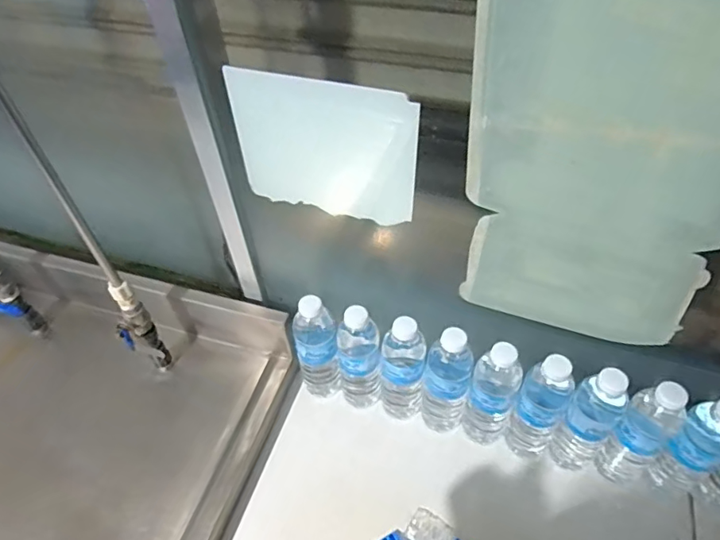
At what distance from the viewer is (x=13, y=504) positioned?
69.1cm

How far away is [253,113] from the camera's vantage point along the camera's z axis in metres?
0.54

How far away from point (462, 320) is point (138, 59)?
64.6 cm

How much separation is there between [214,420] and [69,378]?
259 mm

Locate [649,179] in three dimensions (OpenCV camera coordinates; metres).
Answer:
(0.252, -0.079, 0.451)

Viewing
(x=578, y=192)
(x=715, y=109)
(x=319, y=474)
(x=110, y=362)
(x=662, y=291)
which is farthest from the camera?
(x=110, y=362)

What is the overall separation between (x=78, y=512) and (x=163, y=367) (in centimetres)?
21.8

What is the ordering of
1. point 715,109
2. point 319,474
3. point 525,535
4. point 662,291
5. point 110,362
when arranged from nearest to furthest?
point 715,109 → point 662,291 → point 525,535 → point 319,474 → point 110,362

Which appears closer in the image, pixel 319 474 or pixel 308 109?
pixel 308 109

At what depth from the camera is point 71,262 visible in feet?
2.86

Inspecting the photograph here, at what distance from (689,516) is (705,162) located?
0.50m

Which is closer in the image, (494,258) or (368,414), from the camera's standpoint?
(494,258)

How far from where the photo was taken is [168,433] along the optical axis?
2.458 feet

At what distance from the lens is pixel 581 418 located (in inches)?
25.02

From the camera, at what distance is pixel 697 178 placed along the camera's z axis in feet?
1.42

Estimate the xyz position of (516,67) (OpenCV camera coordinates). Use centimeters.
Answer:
(12.6, -16.4, 41.8)

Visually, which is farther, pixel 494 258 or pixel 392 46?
pixel 392 46

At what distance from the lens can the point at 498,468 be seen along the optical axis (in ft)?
2.36

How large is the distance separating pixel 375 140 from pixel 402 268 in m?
0.21

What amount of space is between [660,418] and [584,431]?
0.282ft

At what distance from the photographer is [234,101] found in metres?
0.54

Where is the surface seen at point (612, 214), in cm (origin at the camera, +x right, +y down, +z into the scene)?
(23.7, -5.2, 48.5)

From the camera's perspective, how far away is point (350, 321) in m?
0.67
